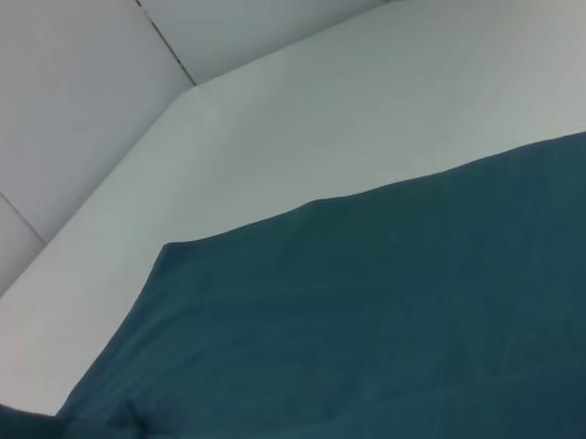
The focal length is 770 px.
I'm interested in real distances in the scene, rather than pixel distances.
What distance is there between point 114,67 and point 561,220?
2.710 ft

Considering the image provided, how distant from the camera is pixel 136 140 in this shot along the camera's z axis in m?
1.149

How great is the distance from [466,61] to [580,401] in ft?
1.413

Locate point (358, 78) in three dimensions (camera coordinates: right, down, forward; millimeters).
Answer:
(72, -155, 841)

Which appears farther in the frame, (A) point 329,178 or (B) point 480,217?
(A) point 329,178

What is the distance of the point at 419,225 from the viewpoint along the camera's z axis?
53.9 centimetres

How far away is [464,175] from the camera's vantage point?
0.558 m

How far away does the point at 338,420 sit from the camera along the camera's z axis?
43.0 centimetres

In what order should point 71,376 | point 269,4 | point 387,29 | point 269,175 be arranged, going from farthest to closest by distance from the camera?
point 269,4, point 387,29, point 269,175, point 71,376

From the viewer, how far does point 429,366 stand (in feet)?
1.395

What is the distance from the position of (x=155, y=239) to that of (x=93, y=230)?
171mm

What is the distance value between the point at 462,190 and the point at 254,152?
0.340 metres

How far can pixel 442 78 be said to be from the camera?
0.718 metres

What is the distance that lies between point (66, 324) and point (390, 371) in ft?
1.375

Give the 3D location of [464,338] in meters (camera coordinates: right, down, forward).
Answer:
(0.094, 0.065, 0.427)

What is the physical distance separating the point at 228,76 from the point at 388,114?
48.7cm

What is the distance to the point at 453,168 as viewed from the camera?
57.5cm

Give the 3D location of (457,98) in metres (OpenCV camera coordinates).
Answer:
(0.141, -0.105, 0.666)

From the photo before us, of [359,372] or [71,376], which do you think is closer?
[359,372]

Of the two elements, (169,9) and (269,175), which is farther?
(169,9)

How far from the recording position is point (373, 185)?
24.56 inches

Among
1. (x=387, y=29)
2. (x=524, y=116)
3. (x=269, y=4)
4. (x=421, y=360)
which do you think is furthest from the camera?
(x=269, y=4)

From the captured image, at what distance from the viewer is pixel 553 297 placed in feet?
1.360
